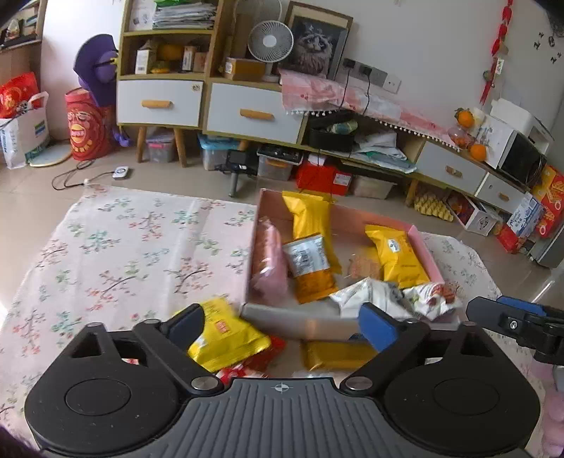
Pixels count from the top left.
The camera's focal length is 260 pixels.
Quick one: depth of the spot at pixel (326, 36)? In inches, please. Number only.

34.5

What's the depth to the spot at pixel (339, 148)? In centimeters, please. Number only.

100.2

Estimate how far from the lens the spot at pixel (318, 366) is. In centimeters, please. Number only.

22.2

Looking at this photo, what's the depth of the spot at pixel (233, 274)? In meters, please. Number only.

0.300

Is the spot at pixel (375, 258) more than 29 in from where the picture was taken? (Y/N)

N

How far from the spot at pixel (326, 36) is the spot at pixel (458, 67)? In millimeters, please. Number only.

740

